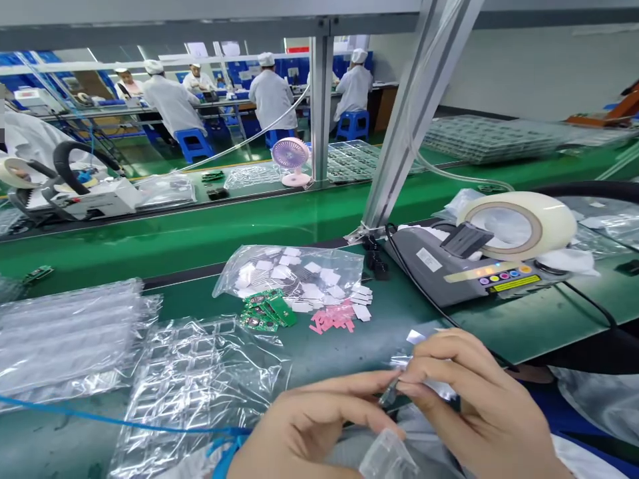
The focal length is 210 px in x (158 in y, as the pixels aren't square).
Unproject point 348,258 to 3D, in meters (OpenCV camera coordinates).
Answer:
(0.063, 0.057, 0.477)

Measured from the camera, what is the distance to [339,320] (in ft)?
1.23

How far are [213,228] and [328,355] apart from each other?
696 millimetres

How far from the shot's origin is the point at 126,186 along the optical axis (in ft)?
2.16

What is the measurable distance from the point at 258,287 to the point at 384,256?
29.5 cm

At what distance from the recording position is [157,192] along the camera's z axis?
755mm

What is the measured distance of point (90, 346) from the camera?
0.30 meters

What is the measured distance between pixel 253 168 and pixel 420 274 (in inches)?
34.10

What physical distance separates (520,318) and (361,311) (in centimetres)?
28.7

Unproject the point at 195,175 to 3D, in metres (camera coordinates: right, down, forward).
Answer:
(-0.520, -0.360, 0.851)

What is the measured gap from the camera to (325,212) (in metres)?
0.87

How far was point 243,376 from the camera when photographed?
12.27 inches

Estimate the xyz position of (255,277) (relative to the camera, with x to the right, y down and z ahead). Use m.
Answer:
(-0.130, 0.102, 0.421)

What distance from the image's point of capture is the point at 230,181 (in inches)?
32.27

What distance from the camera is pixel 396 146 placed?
12.74 inches

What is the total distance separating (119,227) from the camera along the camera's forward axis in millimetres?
714

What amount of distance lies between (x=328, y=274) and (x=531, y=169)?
1.27 m
